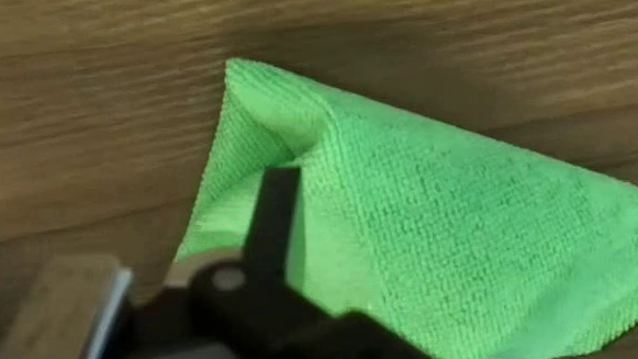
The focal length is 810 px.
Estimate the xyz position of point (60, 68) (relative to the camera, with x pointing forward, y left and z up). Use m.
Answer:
(0.281, 0.087, 0.038)

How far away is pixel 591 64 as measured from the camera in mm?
266

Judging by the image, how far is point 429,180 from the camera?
0.864 ft

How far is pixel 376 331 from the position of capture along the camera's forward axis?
0.317ft

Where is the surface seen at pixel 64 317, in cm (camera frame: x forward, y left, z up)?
(10.7, 3.2, -1.7)

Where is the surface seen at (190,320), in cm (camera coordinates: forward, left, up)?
(11.4, 1.7, -1.9)

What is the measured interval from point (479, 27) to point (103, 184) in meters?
0.146

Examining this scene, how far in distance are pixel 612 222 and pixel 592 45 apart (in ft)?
0.201

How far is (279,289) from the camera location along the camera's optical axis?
4.49 inches

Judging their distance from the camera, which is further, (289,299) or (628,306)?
(628,306)

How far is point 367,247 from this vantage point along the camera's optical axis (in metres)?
0.276

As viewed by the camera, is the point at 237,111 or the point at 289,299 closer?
the point at 289,299

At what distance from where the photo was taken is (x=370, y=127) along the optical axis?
255 millimetres

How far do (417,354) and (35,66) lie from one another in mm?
224

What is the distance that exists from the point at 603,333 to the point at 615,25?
11.7 cm

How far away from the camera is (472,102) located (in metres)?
0.276

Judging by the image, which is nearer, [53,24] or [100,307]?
[100,307]

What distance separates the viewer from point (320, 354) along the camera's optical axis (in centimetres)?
9.3

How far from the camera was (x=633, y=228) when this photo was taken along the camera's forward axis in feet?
0.902

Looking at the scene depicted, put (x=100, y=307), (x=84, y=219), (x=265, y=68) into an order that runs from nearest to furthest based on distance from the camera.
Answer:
(x=100, y=307) → (x=265, y=68) → (x=84, y=219)

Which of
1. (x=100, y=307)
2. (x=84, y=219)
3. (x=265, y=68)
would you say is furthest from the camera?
(x=84, y=219)

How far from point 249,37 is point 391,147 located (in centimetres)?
6.2
